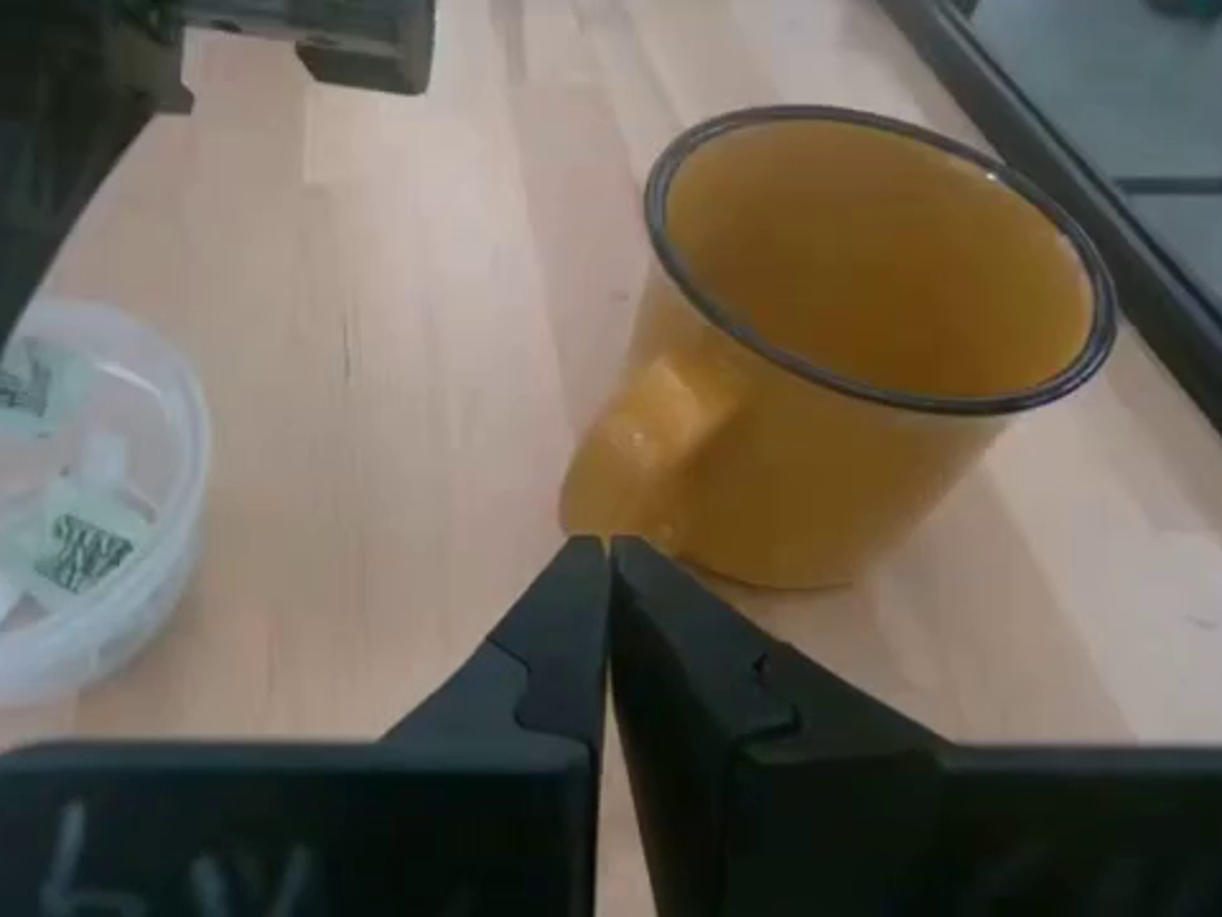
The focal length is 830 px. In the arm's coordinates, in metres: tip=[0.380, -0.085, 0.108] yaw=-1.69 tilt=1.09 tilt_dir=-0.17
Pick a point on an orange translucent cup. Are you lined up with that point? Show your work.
Orange translucent cup: at (859, 334)
Spot straight below the gripper: (524, 858)
Gap right in the picture ≈ 0.103 m
Gap up in the picture ≈ 0.146 m
Picture right, in the arm's axes = (cos(yaw), sin(yaw)) = (cos(-1.69), sin(-1.69)) = (-0.119, -0.993)
Picture up, in the arm's axes = (-sin(yaw), cos(yaw)) = (0.993, -0.119)
Move = gap right × picture right + gap up × picture up = 0.103 × (-0.119, -0.993) + 0.146 × (0.993, -0.119) = (0.133, -0.120) m
Target = tip + move = (0.380, -0.085) + (0.133, -0.120) = (0.513, -0.205) m
Length of the move = √(0.133² + (-0.120)²) = 0.179 m
Lined up (within 0.02 m)? 0.179 ≥ 0.02, so no
